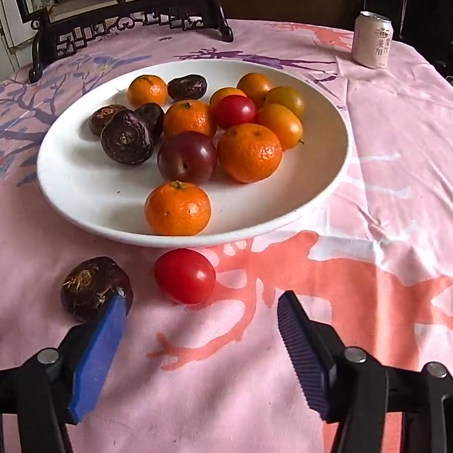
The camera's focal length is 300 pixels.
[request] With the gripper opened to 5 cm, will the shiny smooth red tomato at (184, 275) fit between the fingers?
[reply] Yes
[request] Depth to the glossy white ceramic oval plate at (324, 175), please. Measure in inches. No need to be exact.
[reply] ~7 in
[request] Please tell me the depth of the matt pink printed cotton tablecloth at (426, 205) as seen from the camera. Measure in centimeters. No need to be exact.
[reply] ~19 cm
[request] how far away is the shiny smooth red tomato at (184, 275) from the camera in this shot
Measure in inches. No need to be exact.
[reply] ~6 in
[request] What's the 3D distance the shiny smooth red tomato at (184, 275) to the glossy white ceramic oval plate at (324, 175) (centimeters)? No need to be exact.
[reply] ~11 cm
